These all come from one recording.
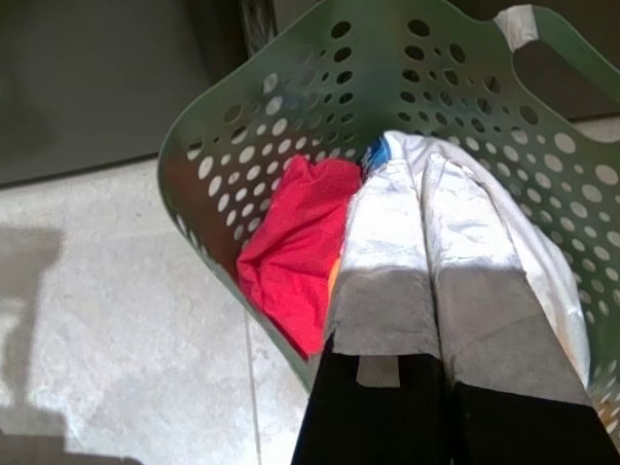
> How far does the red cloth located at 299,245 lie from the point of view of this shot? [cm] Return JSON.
{"estimate_cm": 62.9}
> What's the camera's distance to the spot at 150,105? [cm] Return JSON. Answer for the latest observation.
{"estimate_cm": 70.2}
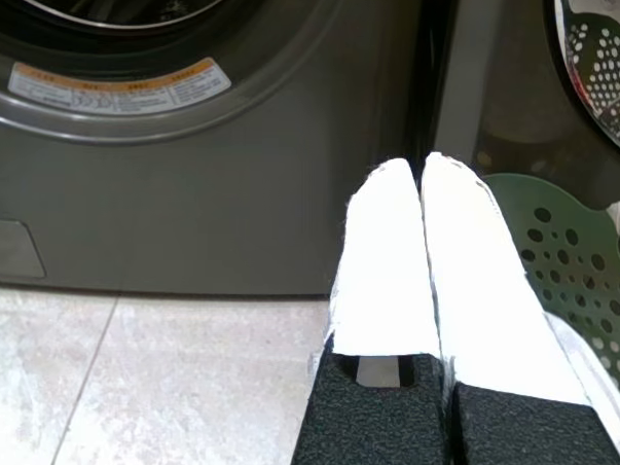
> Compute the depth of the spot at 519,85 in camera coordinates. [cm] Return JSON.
{"estimate_cm": 64.8}
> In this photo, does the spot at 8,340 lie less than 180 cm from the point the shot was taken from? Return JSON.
{"estimate": true}
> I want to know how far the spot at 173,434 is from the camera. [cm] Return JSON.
{"estimate_cm": 80.5}
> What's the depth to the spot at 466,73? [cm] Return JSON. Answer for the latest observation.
{"estimate_cm": 65.8}
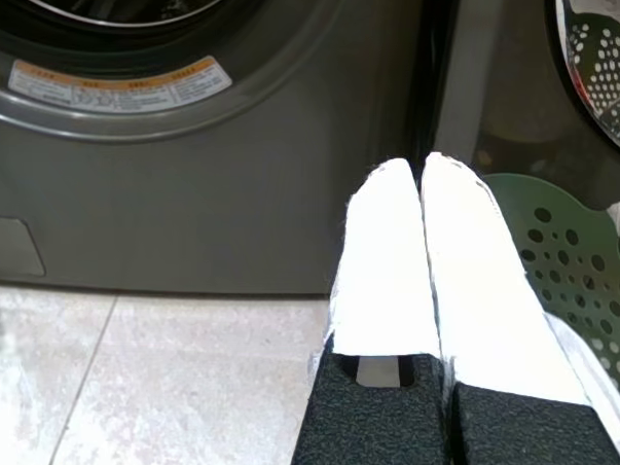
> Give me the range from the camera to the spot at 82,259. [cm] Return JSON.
{"estimate_cm": 89.0}
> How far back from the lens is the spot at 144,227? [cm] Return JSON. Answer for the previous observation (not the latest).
{"estimate_cm": 84.2}
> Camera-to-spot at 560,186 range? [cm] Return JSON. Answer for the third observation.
{"estimate_cm": 71.9}
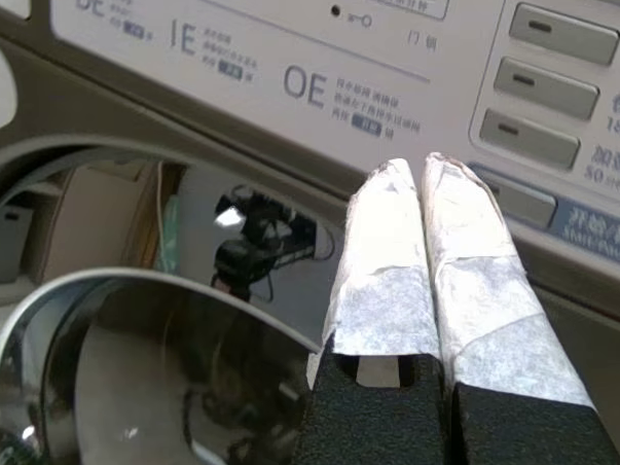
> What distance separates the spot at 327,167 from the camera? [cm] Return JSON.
{"estimate_cm": 22.8}
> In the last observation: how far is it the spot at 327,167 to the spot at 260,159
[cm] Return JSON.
{"estimate_cm": 3.0}
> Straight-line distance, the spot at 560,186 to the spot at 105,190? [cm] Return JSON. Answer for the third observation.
{"estimate_cm": 52.3}
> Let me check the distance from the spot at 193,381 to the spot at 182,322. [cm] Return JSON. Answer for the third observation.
{"estimate_cm": 9.1}
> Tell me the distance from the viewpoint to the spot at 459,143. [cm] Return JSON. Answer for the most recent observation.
{"estimate_cm": 19.7}
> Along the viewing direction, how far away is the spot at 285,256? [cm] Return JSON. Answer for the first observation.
{"estimate_cm": 63.0}
